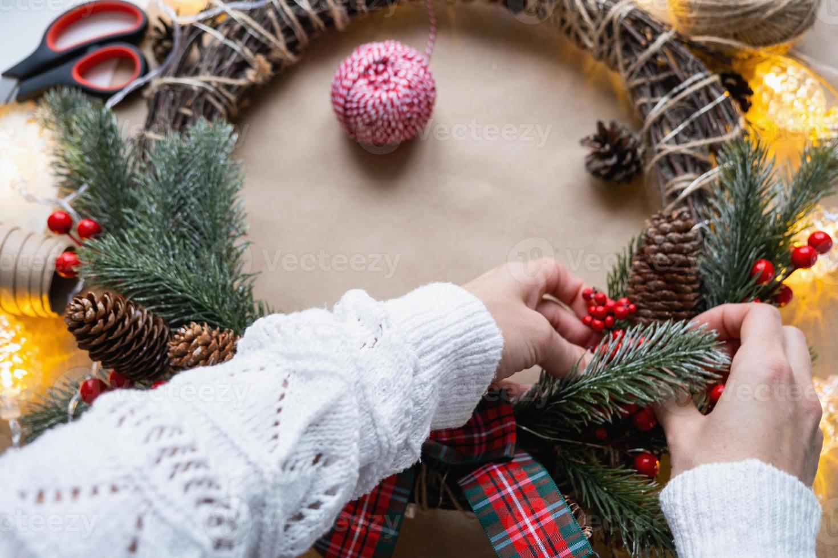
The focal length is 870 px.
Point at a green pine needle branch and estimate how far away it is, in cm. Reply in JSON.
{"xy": [158, 213], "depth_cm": 58.1}
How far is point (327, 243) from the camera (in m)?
0.69
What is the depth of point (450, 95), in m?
0.73
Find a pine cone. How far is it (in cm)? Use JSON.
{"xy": [666, 269], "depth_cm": 57.4}
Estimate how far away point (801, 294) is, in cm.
65.6
